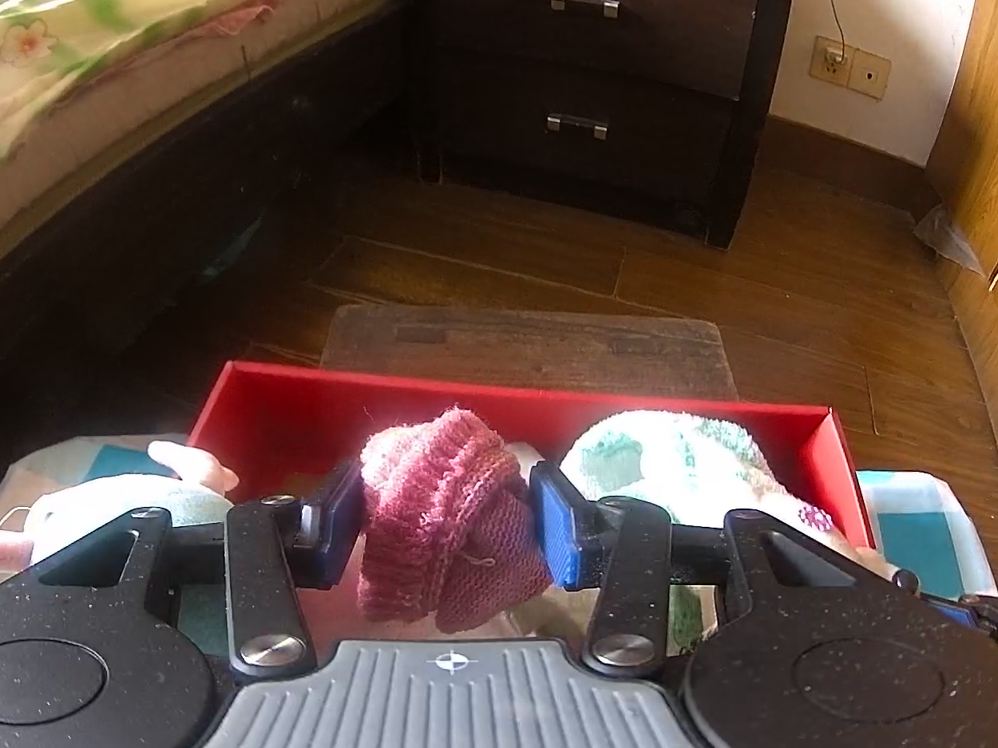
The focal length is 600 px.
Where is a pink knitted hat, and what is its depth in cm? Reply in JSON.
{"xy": [450, 544], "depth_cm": 11.8}
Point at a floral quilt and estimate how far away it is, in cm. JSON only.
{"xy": [29, 4], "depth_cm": 34.3}
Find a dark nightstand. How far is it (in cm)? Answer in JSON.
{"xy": [596, 54], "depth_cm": 73.3}
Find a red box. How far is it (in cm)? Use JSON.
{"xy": [277, 425], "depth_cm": 27.3}
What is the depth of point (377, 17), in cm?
73.7
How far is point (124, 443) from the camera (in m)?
0.31
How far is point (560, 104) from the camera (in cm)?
81.4
